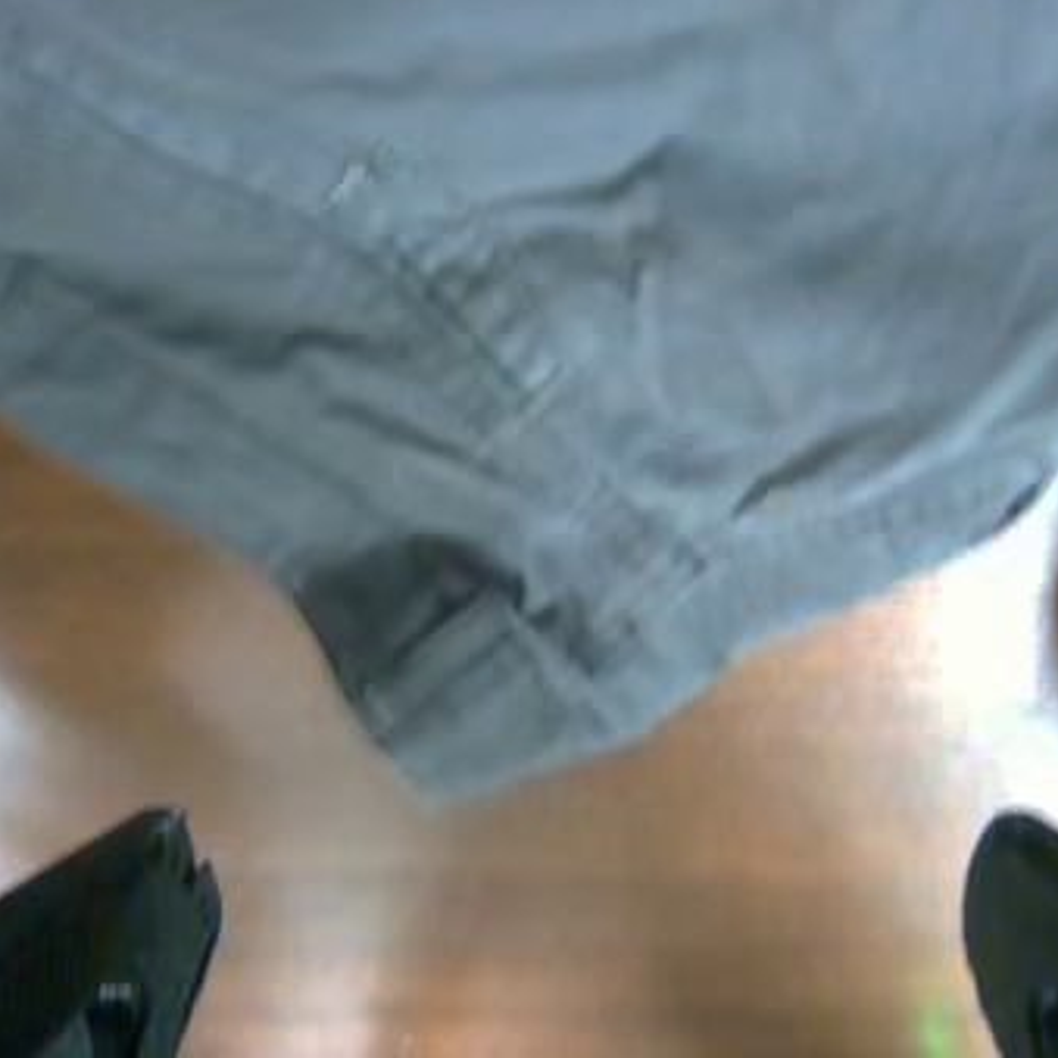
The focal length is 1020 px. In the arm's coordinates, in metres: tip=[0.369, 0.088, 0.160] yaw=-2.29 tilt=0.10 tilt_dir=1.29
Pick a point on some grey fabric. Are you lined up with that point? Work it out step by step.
Grey fabric: at (582, 273)
Where the gripper would land: (649, 319)
Gap right in the picture: about -0.016 m
Gap up in the picture: about 0.011 m
Picture right, in the arm's axes = (cos(yaw), sin(yaw)) = (cos(-2.29), sin(-2.29)) = (-0.659, -0.752)
Picture up, in the arm's axes = (-sin(yaw), cos(yaw)) = (0.752, -0.659)
Move = gap right * picture right + gap up * picture up = -0.016 * (-0.659, -0.752) + 0.011 * (0.752, -0.659) = (0.019, 0.005) m
Target = tip + move = (0.369, 0.088) + (0.019, 0.005) = (0.388, 0.093) m
Distance to move = sqrt(0.019^2 + 0.005^2) = 0.01965 m
Lined up (within 0.02 m)? 0.01965 < 0.02, so yes
